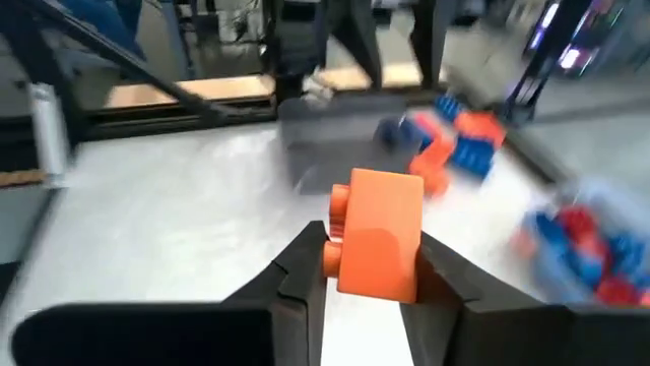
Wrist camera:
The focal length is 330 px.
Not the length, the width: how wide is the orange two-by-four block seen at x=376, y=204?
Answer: 25 mm
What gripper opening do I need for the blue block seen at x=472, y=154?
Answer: 57 mm
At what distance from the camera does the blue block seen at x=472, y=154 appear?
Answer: 538 mm
